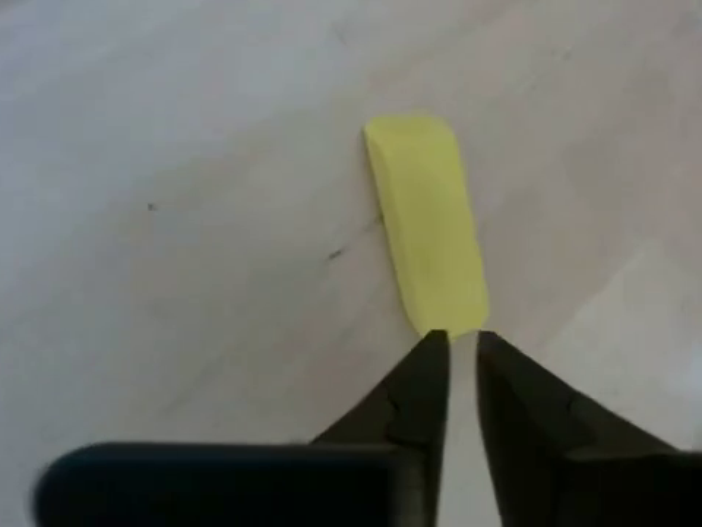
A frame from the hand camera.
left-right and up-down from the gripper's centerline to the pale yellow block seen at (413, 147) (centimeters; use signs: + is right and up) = [-1.1, 4.3]
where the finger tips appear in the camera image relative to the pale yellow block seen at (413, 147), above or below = below
